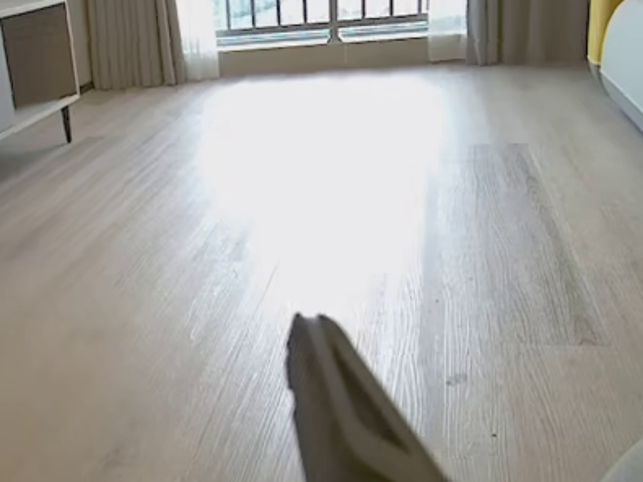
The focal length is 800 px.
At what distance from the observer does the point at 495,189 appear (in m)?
1.937

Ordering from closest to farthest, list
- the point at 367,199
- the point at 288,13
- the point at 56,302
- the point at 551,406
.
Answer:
the point at 551,406 < the point at 56,302 < the point at 367,199 < the point at 288,13

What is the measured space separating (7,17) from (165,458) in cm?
158.9

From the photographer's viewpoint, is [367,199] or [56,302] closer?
[56,302]

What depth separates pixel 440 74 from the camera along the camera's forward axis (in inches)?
124.80

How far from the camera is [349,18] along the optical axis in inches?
139.45

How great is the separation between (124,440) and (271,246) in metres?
0.685

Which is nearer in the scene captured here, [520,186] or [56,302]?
[56,302]

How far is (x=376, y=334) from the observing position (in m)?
1.318

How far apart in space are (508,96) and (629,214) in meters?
1.080

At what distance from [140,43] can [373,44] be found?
97.6 centimetres

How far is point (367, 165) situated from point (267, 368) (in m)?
1.040

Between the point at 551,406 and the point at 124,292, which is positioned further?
the point at 124,292

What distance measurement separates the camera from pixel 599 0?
2652mm

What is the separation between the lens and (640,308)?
1378mm

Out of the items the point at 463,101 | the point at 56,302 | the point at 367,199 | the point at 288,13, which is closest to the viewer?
the point at 56,302

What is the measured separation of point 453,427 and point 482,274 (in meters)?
0.474

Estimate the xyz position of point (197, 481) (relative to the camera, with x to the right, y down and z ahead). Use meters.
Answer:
(-0.149, 0.293, 0.983)

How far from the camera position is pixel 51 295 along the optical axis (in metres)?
1.490

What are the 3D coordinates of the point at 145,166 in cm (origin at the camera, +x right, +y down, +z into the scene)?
(-49.9, -21.1, 228.1)

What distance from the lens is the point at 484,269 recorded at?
1.528 metres

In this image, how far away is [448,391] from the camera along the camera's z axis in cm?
117.2

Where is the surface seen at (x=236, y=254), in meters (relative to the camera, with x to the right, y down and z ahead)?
(-0.171, 0.030, 1.649)
